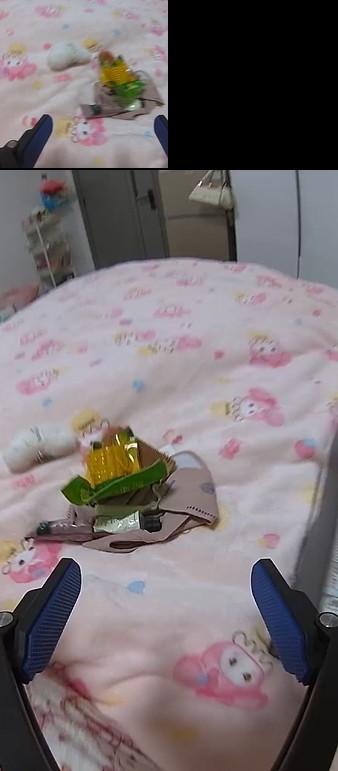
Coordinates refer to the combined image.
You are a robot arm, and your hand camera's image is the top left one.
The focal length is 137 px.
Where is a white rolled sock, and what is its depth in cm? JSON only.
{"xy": [65, 54], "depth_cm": 25.8}
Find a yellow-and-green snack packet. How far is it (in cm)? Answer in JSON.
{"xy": [116, 73], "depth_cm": 29.1}
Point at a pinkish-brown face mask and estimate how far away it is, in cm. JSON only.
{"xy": [127, 115], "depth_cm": 26.8}
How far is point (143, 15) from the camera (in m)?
0.47
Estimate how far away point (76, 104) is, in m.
0.25
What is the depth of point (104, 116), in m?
0.25
